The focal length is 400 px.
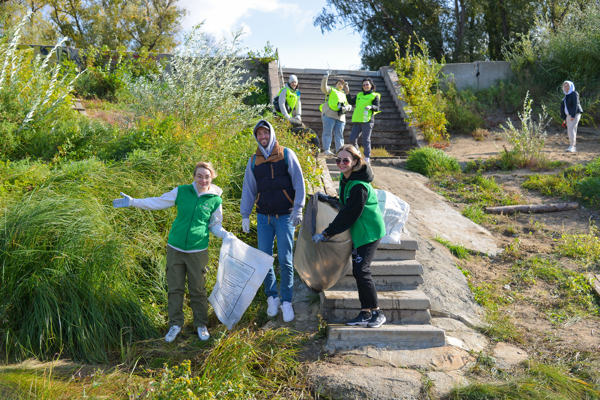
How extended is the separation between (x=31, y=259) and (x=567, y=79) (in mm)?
14372

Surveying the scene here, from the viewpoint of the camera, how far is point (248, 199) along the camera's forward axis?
3.82m

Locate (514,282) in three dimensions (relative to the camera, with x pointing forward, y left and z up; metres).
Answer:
(4.97, -2.67, -1.03)

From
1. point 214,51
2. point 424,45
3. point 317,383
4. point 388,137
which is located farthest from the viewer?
point 424,45

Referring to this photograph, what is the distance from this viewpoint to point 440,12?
63.0 feet

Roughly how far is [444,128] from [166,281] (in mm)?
8903

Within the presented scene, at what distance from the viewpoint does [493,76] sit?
1380cm

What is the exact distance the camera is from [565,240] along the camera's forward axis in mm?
5719

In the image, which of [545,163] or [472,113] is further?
[472,113]

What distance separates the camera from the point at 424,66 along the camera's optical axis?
443 inches

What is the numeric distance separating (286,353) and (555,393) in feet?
6.72

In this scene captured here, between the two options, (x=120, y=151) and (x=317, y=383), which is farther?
(x=120, y=151)

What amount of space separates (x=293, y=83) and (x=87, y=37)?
20.7 m

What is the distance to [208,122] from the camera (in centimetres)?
667

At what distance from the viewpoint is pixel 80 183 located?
4500 mm

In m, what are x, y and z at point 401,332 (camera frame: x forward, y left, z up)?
(3.50, -0.88, -1.15)

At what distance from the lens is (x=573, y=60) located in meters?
12.2

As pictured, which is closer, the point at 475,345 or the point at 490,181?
the point at 475,345

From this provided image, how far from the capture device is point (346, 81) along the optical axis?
482 inches

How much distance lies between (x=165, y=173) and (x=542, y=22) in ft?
45.8

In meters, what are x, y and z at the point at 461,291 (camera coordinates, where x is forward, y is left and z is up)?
(4.51, -1.82, -1.03)

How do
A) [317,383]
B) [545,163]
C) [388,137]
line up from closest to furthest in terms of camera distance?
[317,383], [545,163], [388,137]

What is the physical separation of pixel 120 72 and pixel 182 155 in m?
7.20
